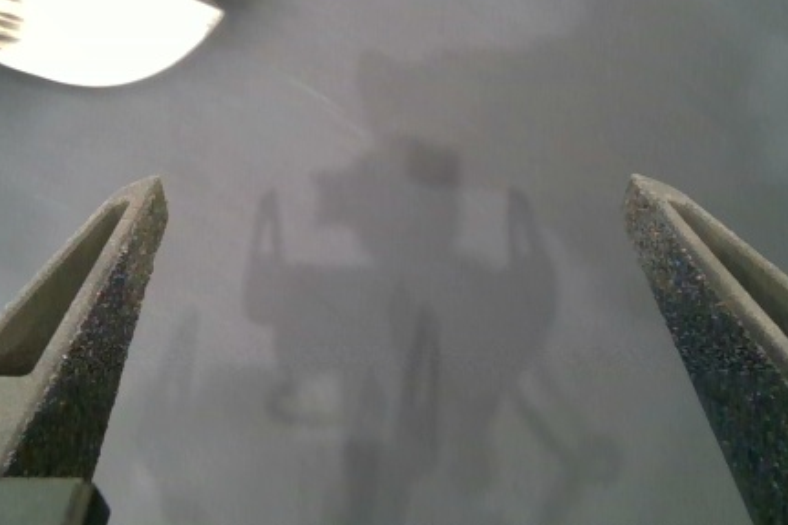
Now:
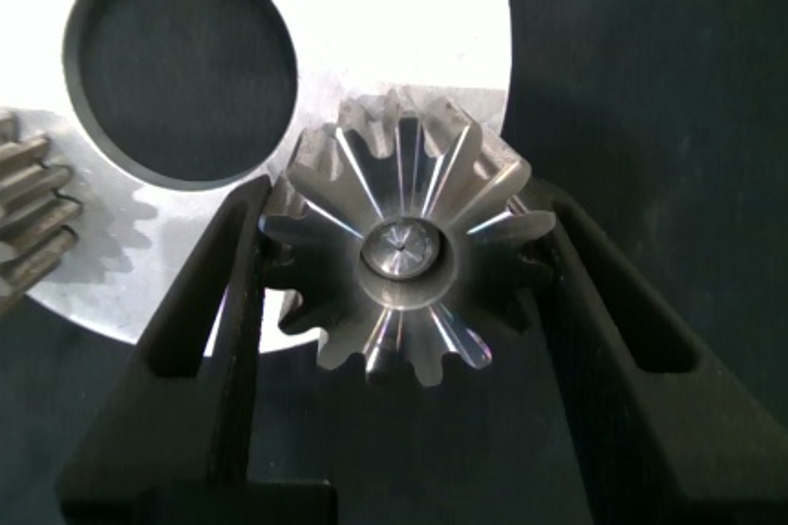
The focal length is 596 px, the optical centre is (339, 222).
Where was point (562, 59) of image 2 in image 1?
out of view
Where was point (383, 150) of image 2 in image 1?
out of view
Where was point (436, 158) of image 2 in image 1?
out of view
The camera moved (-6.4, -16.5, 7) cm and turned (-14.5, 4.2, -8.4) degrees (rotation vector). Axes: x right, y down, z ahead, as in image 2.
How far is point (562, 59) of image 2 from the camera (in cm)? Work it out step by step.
Same point in image 1: out of view, so can't triangulate
Estimated depth ≈ 12.5 cm
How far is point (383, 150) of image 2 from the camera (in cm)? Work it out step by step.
Same point in image 1: out of view, so can't triangulate
Estimated depth ≈ 9.4 cm
